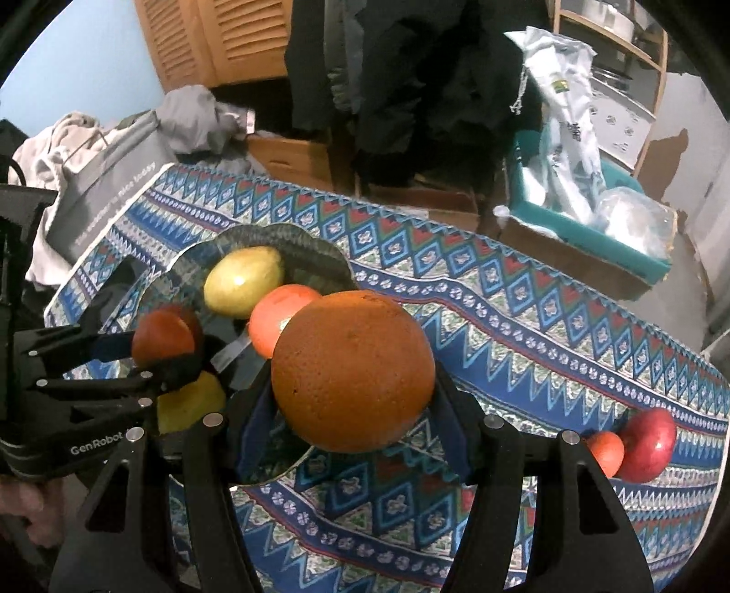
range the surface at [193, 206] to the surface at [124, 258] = 14 cm
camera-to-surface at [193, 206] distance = 36 cm
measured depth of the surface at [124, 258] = 33 cm
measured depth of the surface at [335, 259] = 22 cm
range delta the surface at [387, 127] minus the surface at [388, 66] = 10 cm
